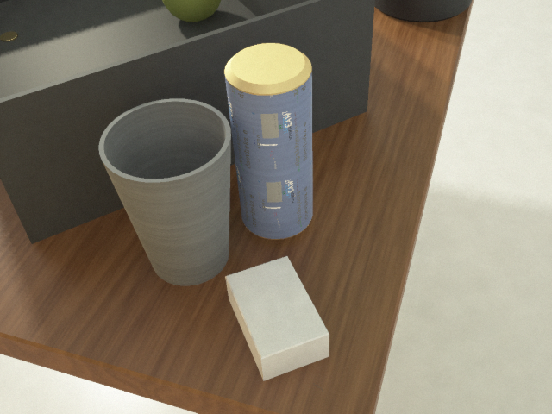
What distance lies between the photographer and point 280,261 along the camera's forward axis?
0.414 m

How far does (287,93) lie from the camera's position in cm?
37.1

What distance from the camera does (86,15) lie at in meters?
0.706

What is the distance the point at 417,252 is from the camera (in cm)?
153.2

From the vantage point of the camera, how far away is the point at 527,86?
198.5 centimetres

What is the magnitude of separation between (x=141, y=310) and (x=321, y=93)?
9.00 inches

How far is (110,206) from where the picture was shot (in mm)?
486

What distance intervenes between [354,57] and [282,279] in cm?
21.1

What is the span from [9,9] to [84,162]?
0.377m

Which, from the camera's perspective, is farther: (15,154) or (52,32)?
(52,32)

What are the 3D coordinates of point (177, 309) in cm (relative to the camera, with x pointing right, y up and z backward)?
(-6.6, -6.8, -42.3)

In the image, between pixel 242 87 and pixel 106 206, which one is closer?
pixel 242 87

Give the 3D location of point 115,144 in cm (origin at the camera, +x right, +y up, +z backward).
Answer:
(-9.9, 3.9, -39.4)

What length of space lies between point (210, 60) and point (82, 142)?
0.106 m

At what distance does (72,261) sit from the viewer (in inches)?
17.99

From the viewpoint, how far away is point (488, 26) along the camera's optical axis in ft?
7.377

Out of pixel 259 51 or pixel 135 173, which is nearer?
pixel 259 51

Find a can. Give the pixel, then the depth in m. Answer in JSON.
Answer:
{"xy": [272, 138], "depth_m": 0.391}
